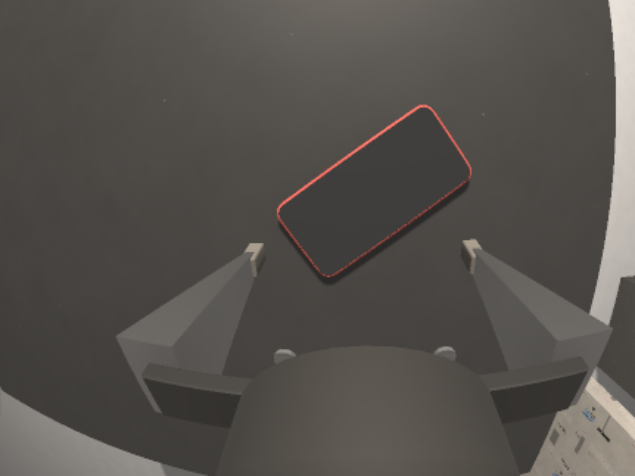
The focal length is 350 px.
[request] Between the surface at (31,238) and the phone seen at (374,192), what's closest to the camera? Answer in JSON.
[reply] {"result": "phone seen at (374,192)"}
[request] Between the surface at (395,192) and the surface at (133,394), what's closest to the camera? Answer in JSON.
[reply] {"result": "surface at (395,192)"}
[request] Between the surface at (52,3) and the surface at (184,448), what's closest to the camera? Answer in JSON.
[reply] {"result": "surface at (52,3)"}
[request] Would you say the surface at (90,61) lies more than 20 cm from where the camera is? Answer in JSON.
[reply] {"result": true}
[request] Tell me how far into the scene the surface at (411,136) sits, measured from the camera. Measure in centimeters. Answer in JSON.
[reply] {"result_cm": 27}
